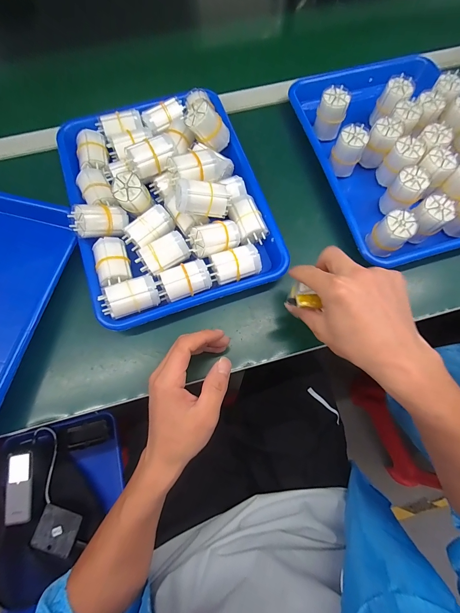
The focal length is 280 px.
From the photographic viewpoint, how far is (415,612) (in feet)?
0.67

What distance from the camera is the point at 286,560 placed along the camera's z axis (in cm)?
32.4

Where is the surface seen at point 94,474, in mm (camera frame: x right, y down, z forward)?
(-288, 356, 601)

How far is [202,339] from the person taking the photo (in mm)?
286

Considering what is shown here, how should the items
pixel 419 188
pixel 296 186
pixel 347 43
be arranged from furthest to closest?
pixel 347 43
pixel 296 186
pixel 419 188

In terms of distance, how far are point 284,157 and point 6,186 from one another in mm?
483

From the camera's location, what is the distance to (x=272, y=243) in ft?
1.22

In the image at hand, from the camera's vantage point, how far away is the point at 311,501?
38.8 centimetres

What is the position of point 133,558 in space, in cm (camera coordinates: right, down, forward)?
(-9.9, 26.1, 29.3)

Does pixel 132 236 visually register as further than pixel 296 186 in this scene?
No

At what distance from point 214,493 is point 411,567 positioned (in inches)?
9.90

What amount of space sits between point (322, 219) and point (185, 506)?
46.2 cm

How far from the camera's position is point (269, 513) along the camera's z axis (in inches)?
14.93

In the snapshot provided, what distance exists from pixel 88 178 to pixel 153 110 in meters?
0.14

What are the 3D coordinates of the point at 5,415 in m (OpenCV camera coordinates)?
(-0.249, 0.122, 0.316)

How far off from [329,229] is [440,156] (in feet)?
0.51

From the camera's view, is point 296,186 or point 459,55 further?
point 459,55

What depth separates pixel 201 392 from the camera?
0.912ft

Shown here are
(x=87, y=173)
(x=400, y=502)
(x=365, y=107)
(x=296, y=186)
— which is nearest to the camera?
(x=87, y=173)

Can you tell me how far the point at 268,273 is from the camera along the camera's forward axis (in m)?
0.35

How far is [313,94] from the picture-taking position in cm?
44.6

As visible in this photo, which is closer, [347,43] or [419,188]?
[419,188]

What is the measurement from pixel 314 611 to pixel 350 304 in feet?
0.95
